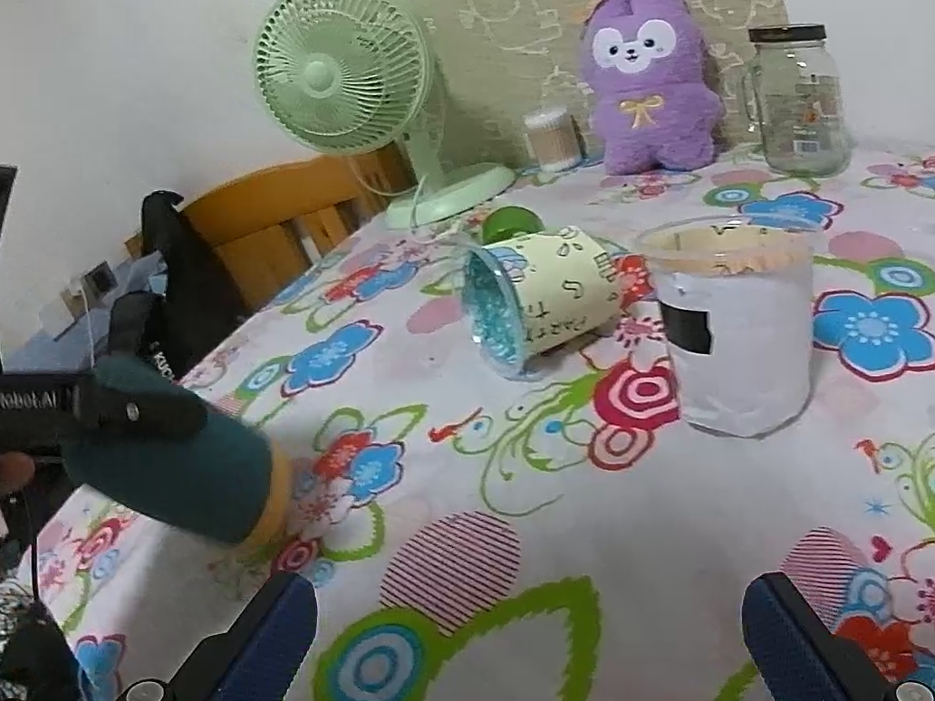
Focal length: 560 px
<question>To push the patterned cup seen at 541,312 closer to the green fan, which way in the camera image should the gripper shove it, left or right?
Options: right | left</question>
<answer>left</answer>
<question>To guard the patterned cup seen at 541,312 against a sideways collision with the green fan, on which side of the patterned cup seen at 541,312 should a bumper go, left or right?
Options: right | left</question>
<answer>left</answer>
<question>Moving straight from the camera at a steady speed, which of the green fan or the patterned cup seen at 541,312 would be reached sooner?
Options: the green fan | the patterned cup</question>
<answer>the patterned cup</answer>
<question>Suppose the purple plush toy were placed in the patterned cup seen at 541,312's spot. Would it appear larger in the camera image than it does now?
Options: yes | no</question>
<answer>yes</answer>
